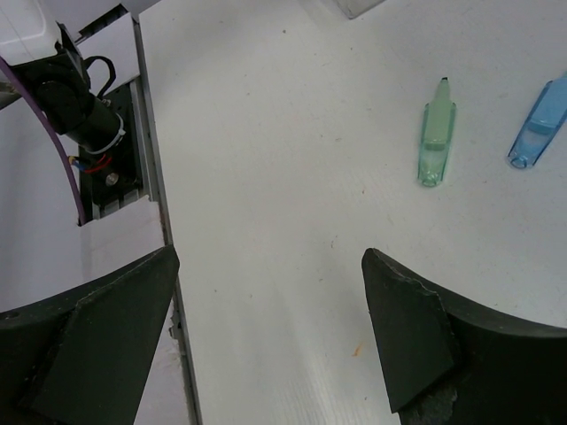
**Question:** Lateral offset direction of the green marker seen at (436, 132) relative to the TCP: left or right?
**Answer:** Right.

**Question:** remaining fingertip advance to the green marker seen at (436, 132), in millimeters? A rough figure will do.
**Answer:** 172 mm.

